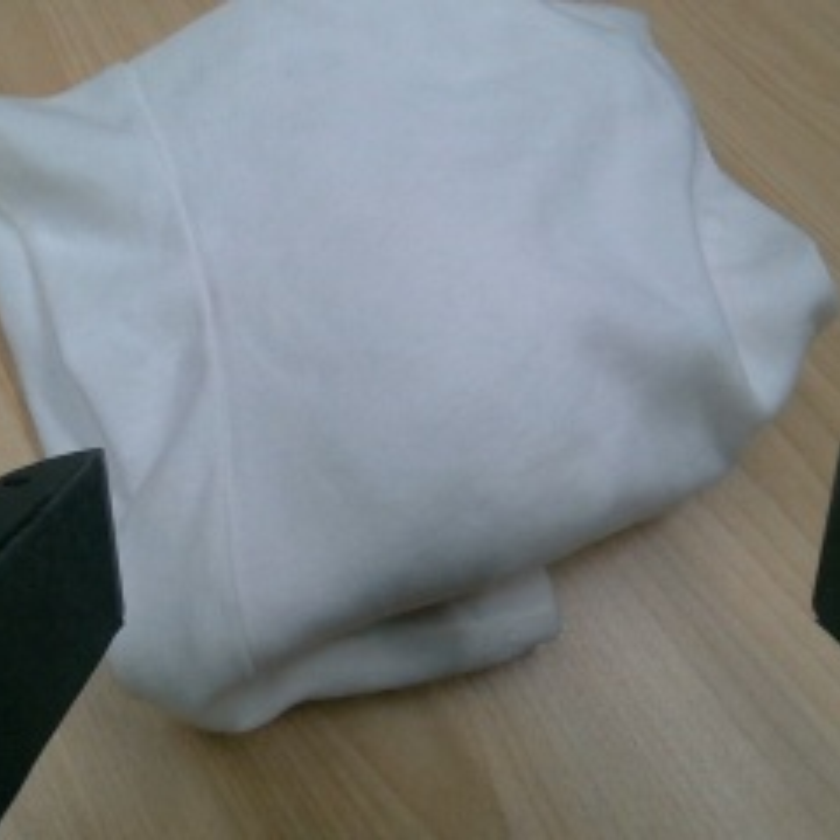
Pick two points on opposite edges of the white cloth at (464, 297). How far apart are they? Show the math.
Physical size ≈ 16.0 cm
Endpoints: (42, 438), (754, 202)
Size in pixels = √((754 − 42)² + (438 − 202)²) = 750 px
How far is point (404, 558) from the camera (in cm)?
12.3
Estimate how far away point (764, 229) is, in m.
0.165
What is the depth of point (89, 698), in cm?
13.6
